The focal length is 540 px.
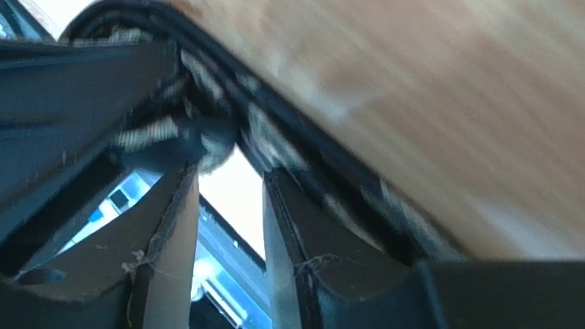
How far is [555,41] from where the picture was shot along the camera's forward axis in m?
0.065

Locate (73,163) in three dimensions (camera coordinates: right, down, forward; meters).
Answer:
(-0.057, 0.000, 0.134)

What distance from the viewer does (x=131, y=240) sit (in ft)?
0.295

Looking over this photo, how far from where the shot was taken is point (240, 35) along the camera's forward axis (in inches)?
5.05

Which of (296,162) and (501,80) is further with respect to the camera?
(296,162)

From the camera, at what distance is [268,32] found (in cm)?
11.7

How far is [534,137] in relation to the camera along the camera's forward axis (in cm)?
8.0

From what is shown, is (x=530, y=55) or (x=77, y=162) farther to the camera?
(x=77, y=162)

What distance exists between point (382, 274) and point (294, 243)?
1.8 centimetres

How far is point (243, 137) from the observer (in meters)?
0.156

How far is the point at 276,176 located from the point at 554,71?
0.237 feet

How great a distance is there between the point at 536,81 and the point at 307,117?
0.067m

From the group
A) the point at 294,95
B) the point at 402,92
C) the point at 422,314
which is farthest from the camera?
the point at 294,95

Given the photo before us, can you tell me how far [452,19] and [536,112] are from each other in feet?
0.055

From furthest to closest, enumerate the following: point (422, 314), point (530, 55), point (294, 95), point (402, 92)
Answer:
point (294, 95) → point (402, 92) → point (530, 55) → point (422, 314)

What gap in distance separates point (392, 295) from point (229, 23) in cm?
10.0

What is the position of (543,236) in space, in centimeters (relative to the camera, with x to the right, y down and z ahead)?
(4.2, 1.2, 9.6)

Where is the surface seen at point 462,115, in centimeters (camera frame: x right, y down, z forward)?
(2.7, -0.8, 8.8)

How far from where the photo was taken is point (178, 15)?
0.479 ft

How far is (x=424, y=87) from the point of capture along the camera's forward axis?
0.090m

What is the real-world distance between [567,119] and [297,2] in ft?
0.163

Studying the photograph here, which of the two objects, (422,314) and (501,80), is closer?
(422,314)

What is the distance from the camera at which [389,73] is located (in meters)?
0.095
